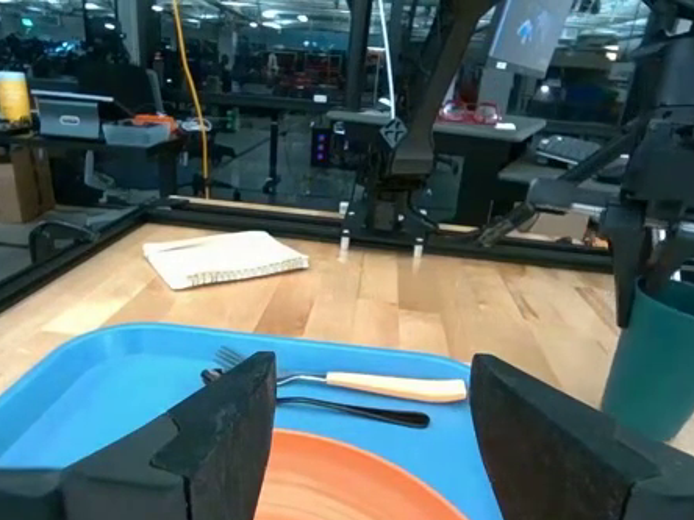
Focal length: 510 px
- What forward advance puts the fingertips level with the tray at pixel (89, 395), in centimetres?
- Around 23.0 centimetres
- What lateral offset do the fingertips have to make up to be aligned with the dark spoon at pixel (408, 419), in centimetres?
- 5.3 centimetres to the right
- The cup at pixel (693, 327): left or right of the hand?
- Right
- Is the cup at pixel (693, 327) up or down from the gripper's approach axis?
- Down
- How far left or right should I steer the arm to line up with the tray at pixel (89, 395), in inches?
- 7.4 inches to the left
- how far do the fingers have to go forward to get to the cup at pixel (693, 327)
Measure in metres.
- Around 0.216 metres
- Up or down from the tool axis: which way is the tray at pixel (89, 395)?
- Down
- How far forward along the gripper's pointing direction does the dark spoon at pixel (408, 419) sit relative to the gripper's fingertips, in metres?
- Around 0.231 metres
